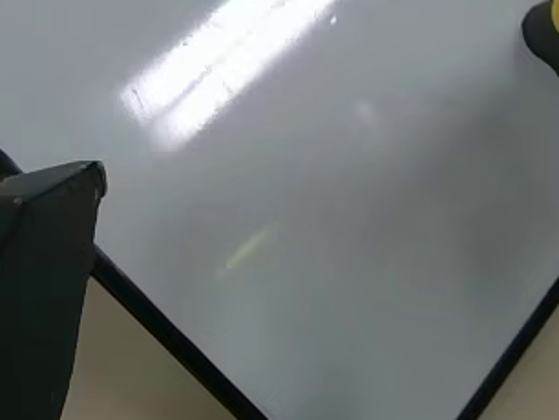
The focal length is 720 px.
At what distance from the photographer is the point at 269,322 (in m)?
0.161

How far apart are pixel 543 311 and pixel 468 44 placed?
0.072 m

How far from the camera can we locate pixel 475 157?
0.186 m

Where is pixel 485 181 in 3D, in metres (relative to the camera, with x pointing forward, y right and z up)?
(0.185, 0.053, 0.007)

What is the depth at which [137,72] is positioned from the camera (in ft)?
0.525

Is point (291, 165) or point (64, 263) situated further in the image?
point (291, 165)

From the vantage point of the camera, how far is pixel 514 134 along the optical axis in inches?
7.52

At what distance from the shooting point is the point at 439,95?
0.187m

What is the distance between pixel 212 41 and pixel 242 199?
0.127ft

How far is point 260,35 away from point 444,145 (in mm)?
55

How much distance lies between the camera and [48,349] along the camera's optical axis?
0.083 m

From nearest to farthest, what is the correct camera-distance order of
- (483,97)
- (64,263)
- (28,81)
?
(64,263), (28,81), (483,97)

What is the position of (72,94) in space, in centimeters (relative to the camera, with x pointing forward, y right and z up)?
(15.4, -4.5, 2.5)

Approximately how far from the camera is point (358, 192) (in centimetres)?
17.4

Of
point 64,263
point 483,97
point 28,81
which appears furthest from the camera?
point 483,97

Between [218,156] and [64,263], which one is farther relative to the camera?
[218,156]

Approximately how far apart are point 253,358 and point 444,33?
0.100 m

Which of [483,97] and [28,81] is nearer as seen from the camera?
[28,81]

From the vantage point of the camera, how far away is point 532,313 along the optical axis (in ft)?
0.589

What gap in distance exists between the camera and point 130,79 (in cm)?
15.9

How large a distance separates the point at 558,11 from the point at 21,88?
0.466 ft

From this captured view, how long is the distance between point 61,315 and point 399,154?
11.1 cm

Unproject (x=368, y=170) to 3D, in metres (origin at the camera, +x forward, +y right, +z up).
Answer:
(0.176, 0.022, 0.010)
